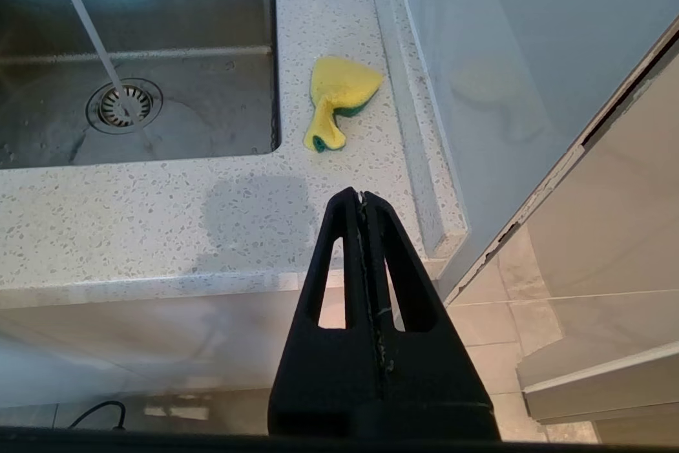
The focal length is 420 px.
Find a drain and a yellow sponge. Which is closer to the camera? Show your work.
Drain: pixel (110, 119), depth ≈ 61.0 cm
Yellow sponge: pixel (345, 82), depth ≈ 32.5 cm
Comparison: 32.5 < 61.0
Closer to the camera: yellow sponge
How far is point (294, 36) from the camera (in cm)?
39.2
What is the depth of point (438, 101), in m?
0.293
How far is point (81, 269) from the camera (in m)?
0.289
